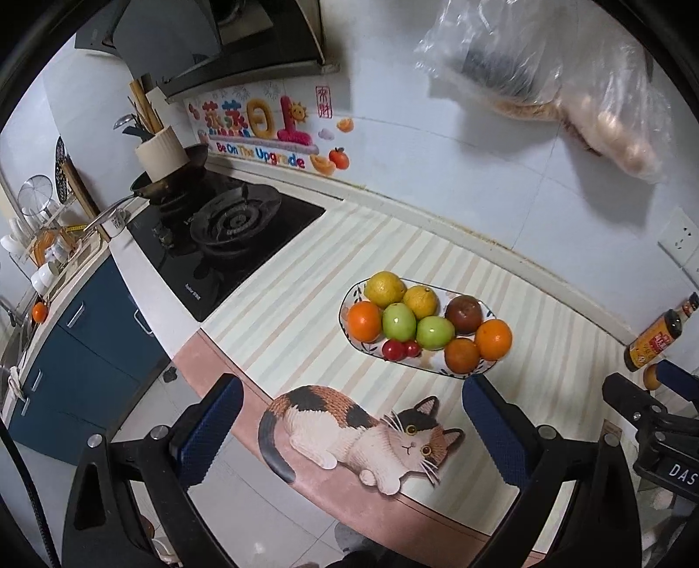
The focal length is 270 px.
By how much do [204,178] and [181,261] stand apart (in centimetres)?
38.2

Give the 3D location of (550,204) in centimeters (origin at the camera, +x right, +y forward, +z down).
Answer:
(35.5, 36.0, -16.4)

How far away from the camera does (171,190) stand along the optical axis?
2.164ft

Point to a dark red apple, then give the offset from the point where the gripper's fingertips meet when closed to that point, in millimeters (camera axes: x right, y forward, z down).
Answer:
(464, 313), offset (177, 262, -8)

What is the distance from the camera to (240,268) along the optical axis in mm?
551

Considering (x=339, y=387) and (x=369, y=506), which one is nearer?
(x=369, y=506)

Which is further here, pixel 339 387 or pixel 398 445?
pixel 339 387

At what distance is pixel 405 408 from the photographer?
37.4 centimetres

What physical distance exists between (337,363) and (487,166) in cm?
43.5

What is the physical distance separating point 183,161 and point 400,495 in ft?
3.457

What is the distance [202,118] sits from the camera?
0.762 metres

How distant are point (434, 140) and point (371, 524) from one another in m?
0.641

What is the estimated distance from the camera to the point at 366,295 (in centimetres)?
44.6

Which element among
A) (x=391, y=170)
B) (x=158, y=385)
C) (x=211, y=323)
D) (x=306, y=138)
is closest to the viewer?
(x=211, y=323)

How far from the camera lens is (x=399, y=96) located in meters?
0.388

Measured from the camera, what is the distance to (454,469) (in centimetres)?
31.0

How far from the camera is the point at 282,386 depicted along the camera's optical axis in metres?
0.403

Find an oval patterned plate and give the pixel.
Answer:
(346, 306)

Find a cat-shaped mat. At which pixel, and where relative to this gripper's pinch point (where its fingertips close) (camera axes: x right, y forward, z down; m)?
(363, 433), offset (0.018, 0.225, 0.164)

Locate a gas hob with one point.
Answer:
[227, 245]

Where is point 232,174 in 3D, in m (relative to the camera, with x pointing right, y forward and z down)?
(-0.439, 0.843, -0.452)
